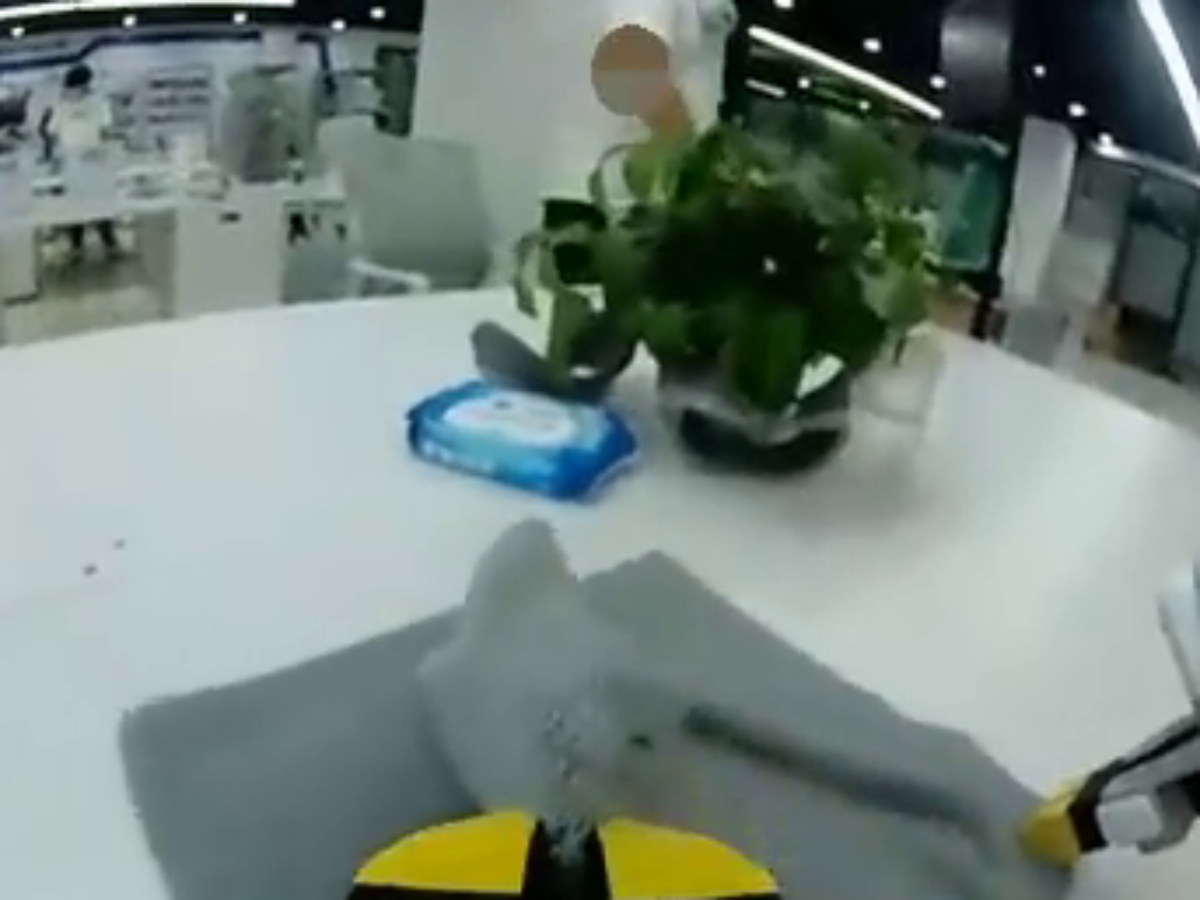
If the two objects switched spots, which would shift left in the camera's view, the blue tissue pack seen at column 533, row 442 or the potted plant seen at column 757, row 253? Answer: the potted plant
Would light from a torch held at the potted plant have to travel right or left across the picture to reach the blue tissue pack? Answer: left
If you crop this photo a little at a time from the top edge, which of the blue tissue pack or the potted plant gets cut off first? Answer: the potted plant
